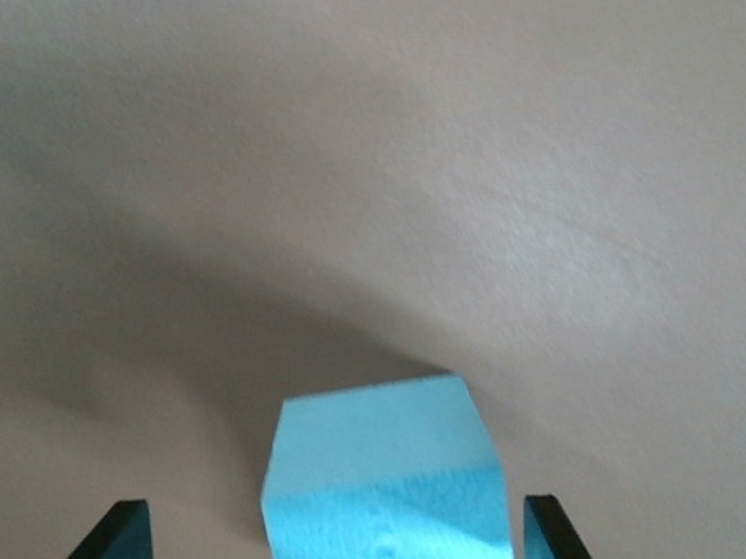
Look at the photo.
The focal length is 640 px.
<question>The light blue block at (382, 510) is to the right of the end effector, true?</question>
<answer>Yes</answer>
